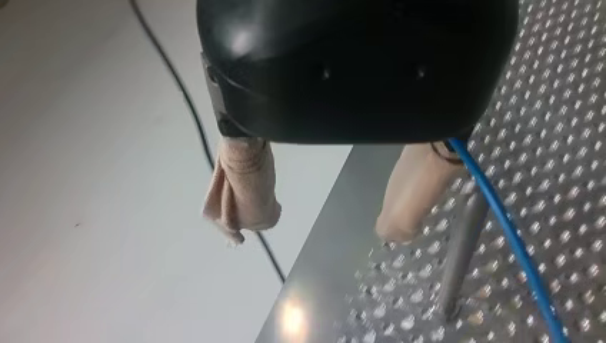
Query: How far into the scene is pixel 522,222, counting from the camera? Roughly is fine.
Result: 13 inches
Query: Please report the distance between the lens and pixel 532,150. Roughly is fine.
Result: 14 inches
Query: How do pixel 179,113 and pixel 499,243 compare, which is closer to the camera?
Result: Pixel 499,243
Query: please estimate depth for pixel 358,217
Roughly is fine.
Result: 14 inches
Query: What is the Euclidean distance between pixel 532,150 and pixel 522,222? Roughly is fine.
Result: 3 inches
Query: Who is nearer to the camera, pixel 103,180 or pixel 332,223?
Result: Pixel 332,223
